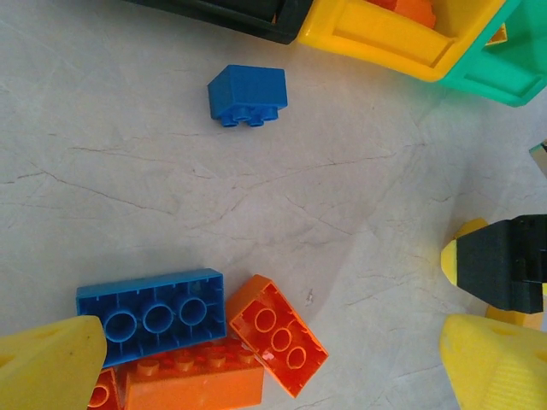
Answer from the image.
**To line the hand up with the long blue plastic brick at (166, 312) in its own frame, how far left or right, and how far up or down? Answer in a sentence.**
The gripper should go 0.048 m to the left and 0.041 m down.

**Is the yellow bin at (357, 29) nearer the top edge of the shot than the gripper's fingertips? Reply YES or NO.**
YES.

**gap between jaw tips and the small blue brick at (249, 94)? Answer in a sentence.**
The gap between the jaw tips and the small blue brick at (249, 94) is about 0.115 m.

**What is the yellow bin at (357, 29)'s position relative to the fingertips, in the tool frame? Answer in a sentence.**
For the tool tip to get to the yellow bin at (357, 29), move it 0.049 m to the right, 0.079 m up and 0.140 m forward.

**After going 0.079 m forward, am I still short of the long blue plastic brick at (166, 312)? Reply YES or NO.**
NO

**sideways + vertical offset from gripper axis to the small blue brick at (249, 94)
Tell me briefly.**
Move 0.010 m to the left and 0.050 m up.

